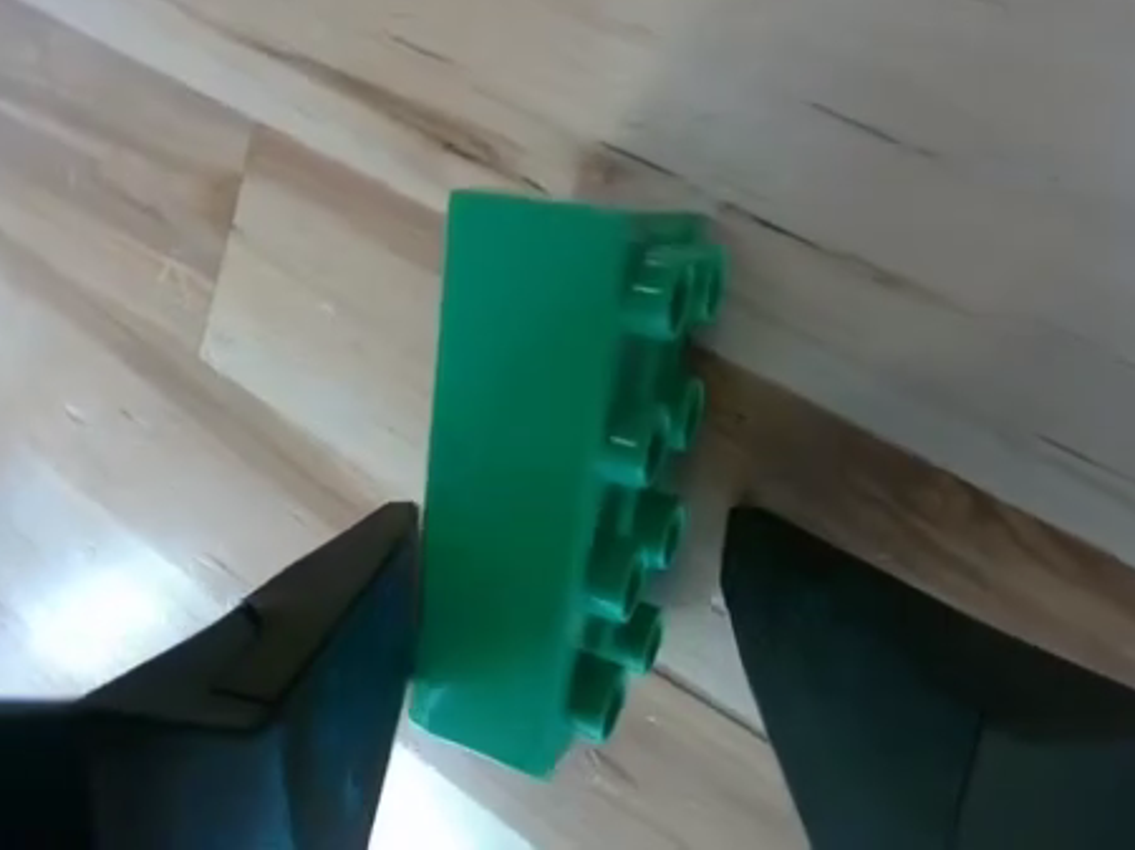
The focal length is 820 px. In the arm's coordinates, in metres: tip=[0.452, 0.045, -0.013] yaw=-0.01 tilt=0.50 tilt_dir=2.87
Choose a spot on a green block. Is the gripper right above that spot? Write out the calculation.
Green block: pixel (548, 485)
Spot straight below the gripper: (590, 546)
Gap right in the image ≈ 0.006 m, ignoring height (the point only appears left of the landing spot because of the viewpoint)
Gap up in the image ≈ 0.017 m
Image right, in the arm's axes = (cos(yaw), sin(yaw)) = (cos(-0.01), sin(-0.01)) = (1.000, -0.010)
Image up, in the arm's axes = (-sin(yaw), cos(yaw)) = (0.010, 1.000)
Move = gap right × image right + gap up × image up = 0.006 × (1.000, -0.010) + 0.017 × (0.010, 1.000) = (0.006, 0.017) m
New position = tip + move = (0.452, 0.045) + (0.006, 0.017) = (0.458, 0.062) m
Distance to move = √(0.006² + 0.017²) = 0.018 m
Lined up (within 0.02 m)? 0.018 < 0.02, so yes
